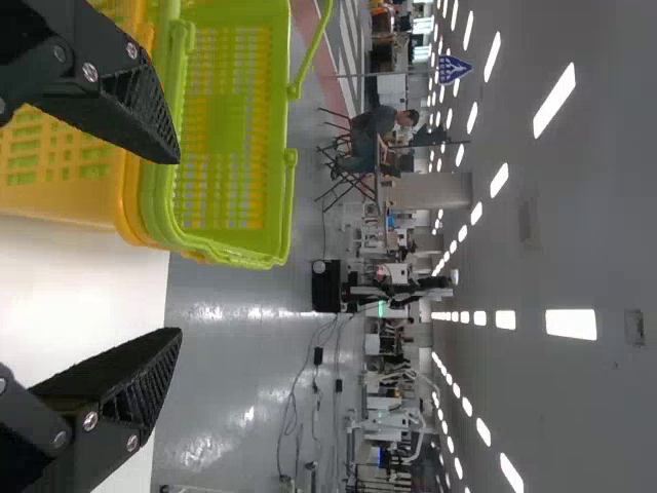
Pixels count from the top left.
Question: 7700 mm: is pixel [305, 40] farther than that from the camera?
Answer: nope

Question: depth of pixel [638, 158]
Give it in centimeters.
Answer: That's 293.6 cm.

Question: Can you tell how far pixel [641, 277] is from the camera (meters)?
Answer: I'd estimate 2.892 m.

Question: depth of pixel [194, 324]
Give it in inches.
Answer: The camera is 81.0 in from pixel [194, 324].

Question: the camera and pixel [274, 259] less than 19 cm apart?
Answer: nope

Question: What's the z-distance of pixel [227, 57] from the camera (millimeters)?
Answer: The depth is 512 mm.

